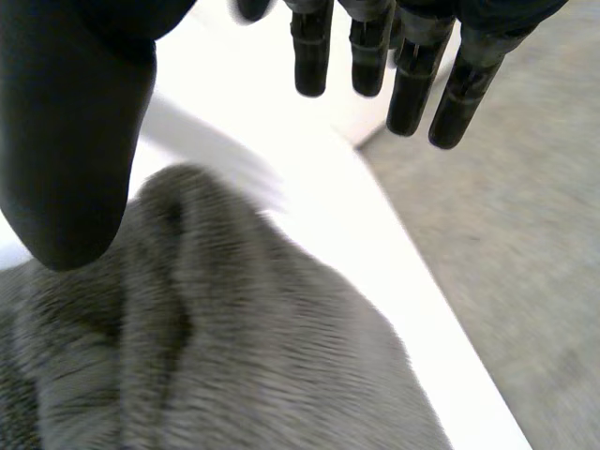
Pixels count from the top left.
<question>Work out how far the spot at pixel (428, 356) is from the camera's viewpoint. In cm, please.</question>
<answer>I'd say 44.5 cm.</answer>
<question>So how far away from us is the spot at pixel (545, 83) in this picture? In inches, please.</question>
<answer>It's 26.4 in away.</answer>
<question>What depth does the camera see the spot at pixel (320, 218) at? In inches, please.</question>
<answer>Maybe 17.7 in.</answer>
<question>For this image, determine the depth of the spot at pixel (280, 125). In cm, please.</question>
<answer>56.5 cm, roughly.</answer>
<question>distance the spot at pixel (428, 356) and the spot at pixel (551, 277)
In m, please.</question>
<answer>About 0.280 m apart.</answer>
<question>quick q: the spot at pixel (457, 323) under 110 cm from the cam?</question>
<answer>yes</answer>
